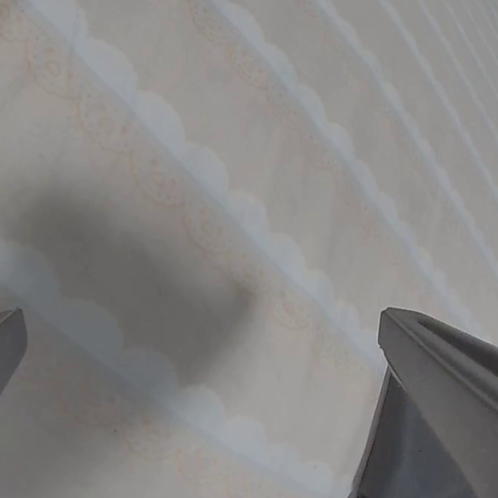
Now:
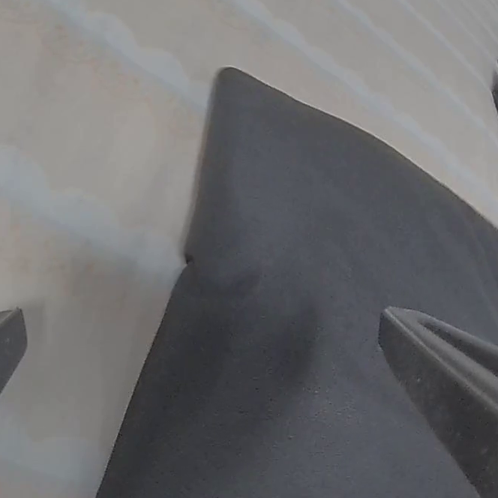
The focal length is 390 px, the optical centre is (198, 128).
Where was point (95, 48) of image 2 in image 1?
[337, 343]
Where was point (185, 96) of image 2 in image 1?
[378, 371]
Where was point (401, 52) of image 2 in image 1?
[496, 271]
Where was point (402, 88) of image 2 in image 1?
[489, 310]
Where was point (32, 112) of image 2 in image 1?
[296, 413]
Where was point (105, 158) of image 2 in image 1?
[330, 436]
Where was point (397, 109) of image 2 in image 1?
[483, 332]
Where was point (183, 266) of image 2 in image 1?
[354, 496]
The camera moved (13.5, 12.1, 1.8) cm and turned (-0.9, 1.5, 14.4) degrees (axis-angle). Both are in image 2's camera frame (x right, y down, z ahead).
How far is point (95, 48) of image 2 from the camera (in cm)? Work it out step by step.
Same point in image 1: (337, 343)
Lens distortion: too large to triangulate
Depth by eye ≈ 16.3 cm
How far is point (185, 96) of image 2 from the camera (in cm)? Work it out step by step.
Same point in image 1: (378, 371)
Lens distortion: too large to triangulate
Depth by eye ≈ 17.6 cm
